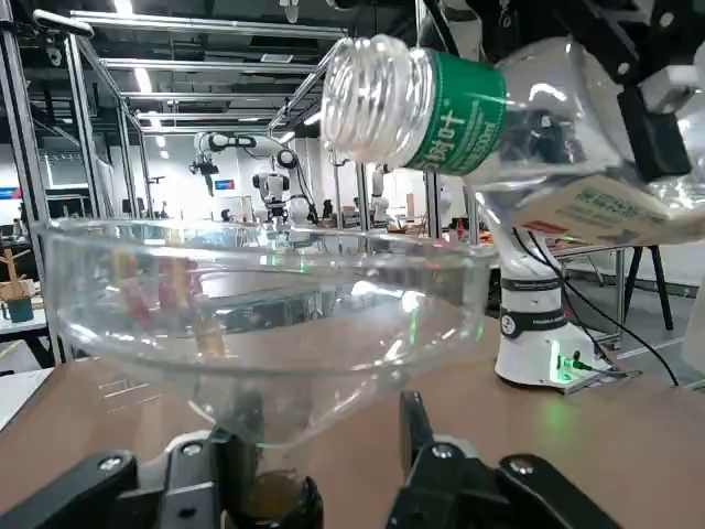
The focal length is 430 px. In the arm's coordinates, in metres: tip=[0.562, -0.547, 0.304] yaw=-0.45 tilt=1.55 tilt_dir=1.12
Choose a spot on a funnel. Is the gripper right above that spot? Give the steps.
Funnel: pixel (280, 327)
Where the gripper would land: below the picture
Gap right in the picture ≈ -0.004 m
Gap up in the picture ≈ -0.052 m (as if seen from straight overhead; perspective puts the point's pixel above the landing spot)
Picture right, in the arm's axes = (cos(yaw), sin(yaw)) = (cos(-0.45), sin(-0.45)) = (0.900, -0.435)
Picture up, in the arm's axes = (-sin(yaw), cos(yaw)) = (0.435, 0.900)
Move = gap right * picture right + gap up * picture up = -0.004 * (0.900, -0.435) + (-0.052) * (0.435, 0.900) = (-0.026, -0.045) m
New position = tip + move = (0.562, -0.547) + (-0.026, -0.045) = (0.536, -0.592) m
Length of the move = sqrt((-0.026)^2 + (-0.045)^2) = 0.052 m
Lined up (within 0.02 m)? 0.052 >= 0.02, so no
